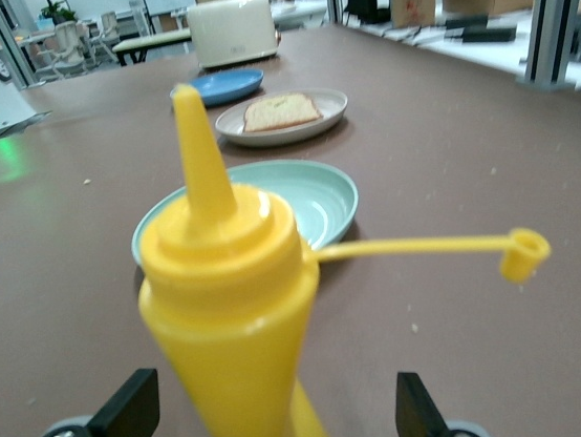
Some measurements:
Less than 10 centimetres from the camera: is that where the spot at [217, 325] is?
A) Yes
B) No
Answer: A
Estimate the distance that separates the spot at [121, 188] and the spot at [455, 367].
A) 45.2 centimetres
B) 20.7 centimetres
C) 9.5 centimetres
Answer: A
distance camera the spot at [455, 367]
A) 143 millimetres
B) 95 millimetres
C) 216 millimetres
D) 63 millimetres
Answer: C
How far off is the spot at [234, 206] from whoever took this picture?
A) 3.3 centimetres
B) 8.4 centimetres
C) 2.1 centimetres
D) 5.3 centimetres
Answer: B
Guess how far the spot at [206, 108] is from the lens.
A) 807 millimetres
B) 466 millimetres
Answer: A
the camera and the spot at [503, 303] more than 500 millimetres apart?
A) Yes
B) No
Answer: B
